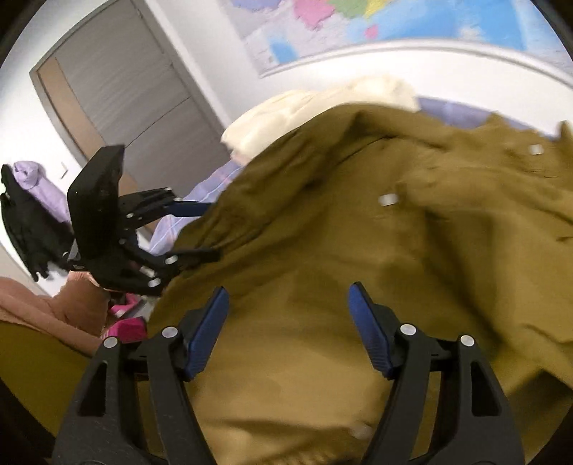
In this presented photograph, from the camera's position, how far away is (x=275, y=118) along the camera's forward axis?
380 mm

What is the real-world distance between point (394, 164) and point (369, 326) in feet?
0.559

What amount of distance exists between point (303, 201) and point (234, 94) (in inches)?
39.05

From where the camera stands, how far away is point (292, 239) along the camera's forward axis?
0.640ft

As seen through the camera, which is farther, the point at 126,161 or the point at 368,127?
the point at 126,161

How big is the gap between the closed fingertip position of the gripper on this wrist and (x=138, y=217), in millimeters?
155

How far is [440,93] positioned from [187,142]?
1.345 m

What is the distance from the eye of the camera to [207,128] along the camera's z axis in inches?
48.07

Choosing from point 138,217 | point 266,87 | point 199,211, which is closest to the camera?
point 138,217

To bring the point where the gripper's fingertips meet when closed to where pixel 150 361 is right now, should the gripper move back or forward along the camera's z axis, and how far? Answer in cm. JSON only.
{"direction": "back", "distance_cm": 7.6}

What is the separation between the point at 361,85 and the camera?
34.8 cm

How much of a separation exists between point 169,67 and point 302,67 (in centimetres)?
104.0

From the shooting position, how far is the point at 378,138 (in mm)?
216

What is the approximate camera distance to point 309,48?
0.383m

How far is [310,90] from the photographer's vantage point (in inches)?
19.89

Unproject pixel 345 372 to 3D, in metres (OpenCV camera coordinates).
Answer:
(0.037, 0.087, 0.117)

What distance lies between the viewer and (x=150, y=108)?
98.3 centimetres

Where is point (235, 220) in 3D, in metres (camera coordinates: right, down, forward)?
(-0.044, -0.012, 0.190)

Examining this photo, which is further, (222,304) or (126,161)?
(126,161)

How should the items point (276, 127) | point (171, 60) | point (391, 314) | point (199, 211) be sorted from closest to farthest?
point (391, 314)
point (199, 211)
point (276, 127)
point (171, 60)

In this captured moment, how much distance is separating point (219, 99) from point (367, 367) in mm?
1405

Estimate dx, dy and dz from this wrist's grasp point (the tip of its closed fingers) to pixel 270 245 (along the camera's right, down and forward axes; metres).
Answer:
(-0.015, -0.027, 0.062)

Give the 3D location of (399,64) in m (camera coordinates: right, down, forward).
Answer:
(0.199, -0.299, 0.261)

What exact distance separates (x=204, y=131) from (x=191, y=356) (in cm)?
143.4

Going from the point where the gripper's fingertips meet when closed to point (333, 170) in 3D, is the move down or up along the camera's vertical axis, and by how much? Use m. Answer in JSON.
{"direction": "up", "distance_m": 0.102}

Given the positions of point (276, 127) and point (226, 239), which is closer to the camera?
point (226, 239)

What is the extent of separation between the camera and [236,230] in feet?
0.628
